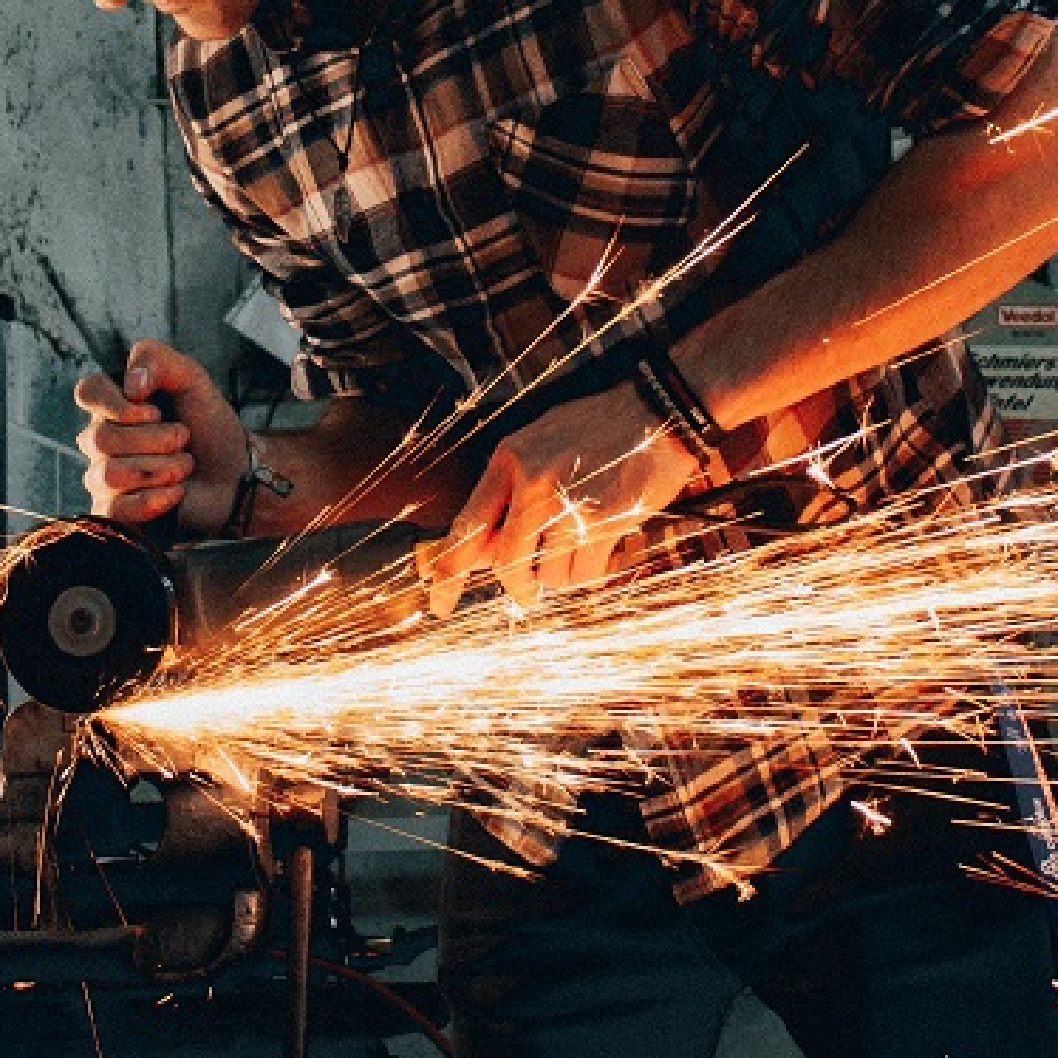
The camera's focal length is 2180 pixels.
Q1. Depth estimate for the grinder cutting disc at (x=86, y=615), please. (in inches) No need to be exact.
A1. It's 51 in away.

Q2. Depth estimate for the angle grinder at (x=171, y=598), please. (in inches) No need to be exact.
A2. It's 51 in away.

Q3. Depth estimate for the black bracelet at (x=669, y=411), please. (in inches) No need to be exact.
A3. It's 51 in away.

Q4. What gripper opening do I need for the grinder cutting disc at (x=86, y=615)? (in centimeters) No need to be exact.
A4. Roughly 11 cm.

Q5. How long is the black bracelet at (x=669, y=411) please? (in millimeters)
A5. Around 76 mm, longest side.

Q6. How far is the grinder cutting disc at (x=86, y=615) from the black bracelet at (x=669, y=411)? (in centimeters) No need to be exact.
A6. Estimated: 37 cm.

